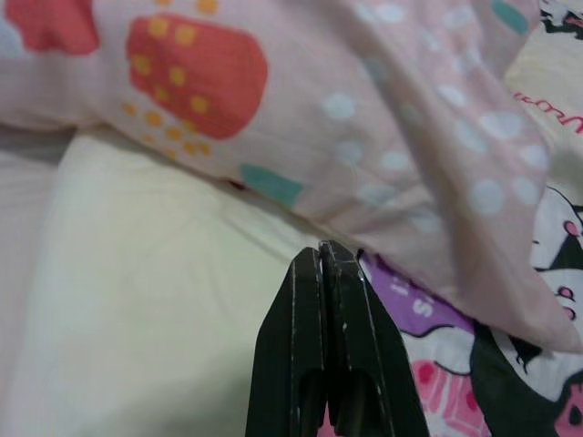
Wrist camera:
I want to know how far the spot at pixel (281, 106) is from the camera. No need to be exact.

The spot at pixel (281, 106) appears at a camera distance of 17cm.

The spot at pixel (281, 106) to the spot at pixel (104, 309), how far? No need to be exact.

A string stretched from the spot at pixel (281, 106) to the spot at pixel (104, 309) would measure 13cm.

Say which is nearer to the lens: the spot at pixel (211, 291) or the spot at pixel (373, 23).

Depth-wise, of the spot at pixel (211, 291) and the spot at pixel (373, 23), the nearer is the spot at pixel (373, 23).

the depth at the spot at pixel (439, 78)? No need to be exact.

The camera sees the spot at pixel (439, 78) at a depth of 16cm.

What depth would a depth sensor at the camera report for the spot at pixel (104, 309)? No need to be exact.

The depth of the spot at pixel (104, 309) is 18cm.

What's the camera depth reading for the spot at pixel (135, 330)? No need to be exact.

The spot at pixel (135, 330) has a depth from the camera of 18cm.

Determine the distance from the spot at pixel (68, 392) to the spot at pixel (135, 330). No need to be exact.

The spot at pixel (68, 392) and the spot at pixel (135, 330) sit about 4cm from each other.

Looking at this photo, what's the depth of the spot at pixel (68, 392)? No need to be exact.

The camera's distance to the spot at pixel (68, 392) comes out to 17cm.

